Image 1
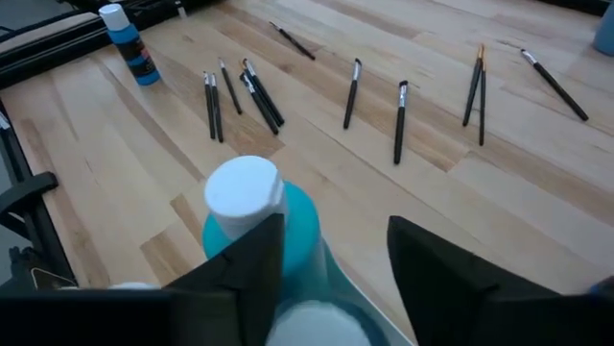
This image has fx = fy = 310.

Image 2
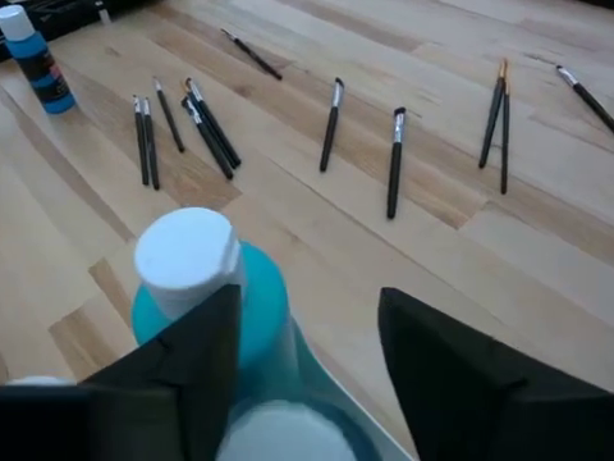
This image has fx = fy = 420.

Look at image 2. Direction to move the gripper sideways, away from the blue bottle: right.
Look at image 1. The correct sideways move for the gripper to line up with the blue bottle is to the left.
